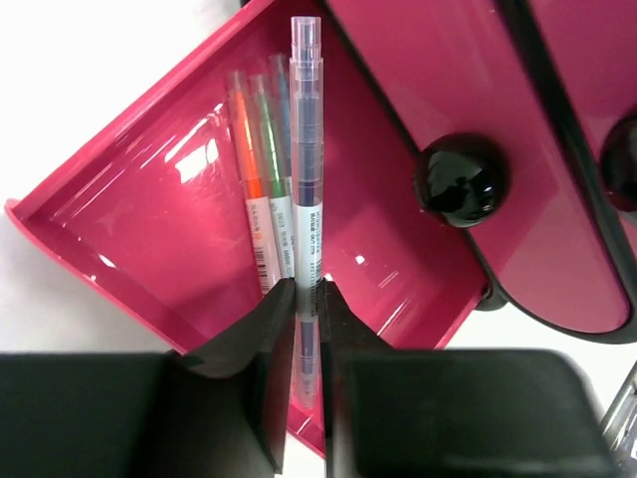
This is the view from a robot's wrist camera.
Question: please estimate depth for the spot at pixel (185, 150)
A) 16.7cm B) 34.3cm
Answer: A)

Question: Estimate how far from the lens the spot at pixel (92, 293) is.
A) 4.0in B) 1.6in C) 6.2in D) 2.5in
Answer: C)

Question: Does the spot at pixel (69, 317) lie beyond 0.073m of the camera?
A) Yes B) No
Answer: A)

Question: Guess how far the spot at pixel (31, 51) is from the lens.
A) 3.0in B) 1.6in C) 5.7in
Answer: C)

